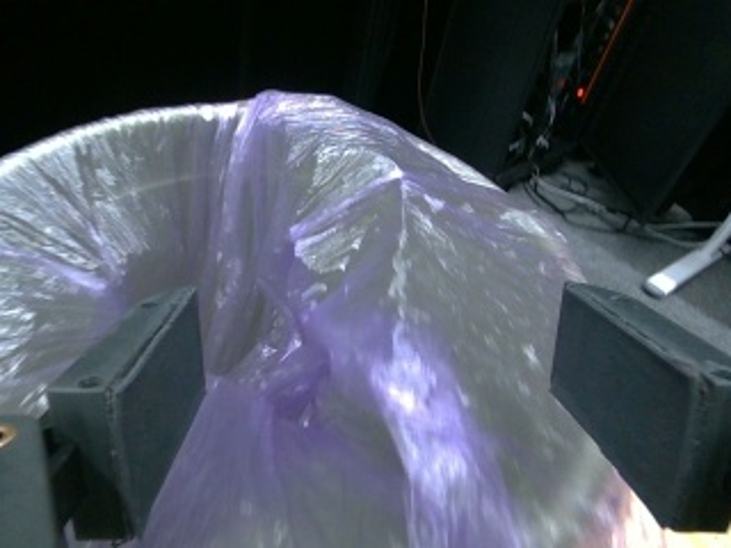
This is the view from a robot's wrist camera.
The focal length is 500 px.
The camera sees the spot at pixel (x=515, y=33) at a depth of 4.7 ft.
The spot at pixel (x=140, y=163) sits 0.7 ft from the camera.
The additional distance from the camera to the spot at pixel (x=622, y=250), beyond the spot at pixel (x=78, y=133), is 5.1 ft.
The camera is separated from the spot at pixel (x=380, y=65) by 5.1 ft.
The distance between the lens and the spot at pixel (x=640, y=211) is 5.5 ft.
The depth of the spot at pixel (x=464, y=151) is 5.6 ft.
